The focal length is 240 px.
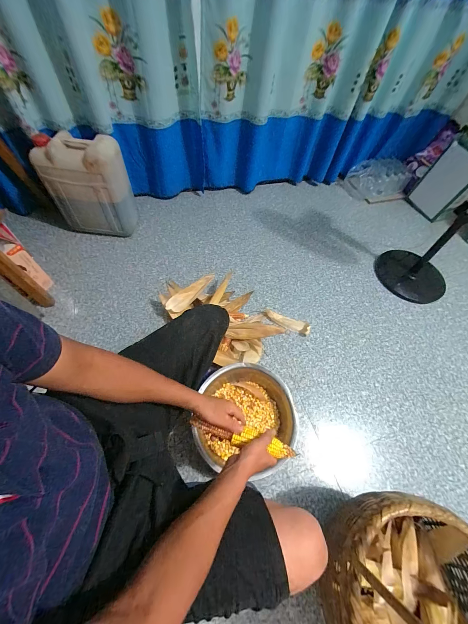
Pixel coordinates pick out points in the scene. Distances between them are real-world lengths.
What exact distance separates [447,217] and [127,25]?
70.09 inches

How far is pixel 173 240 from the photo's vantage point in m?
1.235

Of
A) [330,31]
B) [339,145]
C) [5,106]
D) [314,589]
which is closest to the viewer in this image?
[314,589]

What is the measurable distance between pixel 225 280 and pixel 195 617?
2.930ft

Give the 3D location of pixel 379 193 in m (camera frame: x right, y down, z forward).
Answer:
(0.934, -0.758, 1.520)

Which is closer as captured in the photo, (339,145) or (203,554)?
(203,554)

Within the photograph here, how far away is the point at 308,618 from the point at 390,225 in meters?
1.695

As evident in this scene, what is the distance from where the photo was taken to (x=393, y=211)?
4.873 ft

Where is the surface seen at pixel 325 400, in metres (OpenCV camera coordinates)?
(0.348, 0.336, 0.902)

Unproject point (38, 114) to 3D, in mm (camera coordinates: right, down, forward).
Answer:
(-734, -741, 892)

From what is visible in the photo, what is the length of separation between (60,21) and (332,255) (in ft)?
4.393

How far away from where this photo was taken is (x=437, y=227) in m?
1.431

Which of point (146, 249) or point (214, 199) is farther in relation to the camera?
point (214, 199)

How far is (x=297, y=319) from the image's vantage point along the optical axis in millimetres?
1074

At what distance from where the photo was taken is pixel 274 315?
1058 mm

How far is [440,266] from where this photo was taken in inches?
49.82

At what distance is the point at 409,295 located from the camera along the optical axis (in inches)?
49.03

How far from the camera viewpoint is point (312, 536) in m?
0.387

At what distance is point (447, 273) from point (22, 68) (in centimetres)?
199.2

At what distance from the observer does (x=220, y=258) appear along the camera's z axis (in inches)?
47.33

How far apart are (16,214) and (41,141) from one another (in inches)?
15.91

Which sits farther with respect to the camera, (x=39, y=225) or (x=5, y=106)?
(x=39, y=225)

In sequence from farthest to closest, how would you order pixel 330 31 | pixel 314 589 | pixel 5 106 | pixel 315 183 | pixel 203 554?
pixel 315 183 > pixel 330 31 > pixel 5 106 > pixel 314 589 > pixel 203 554
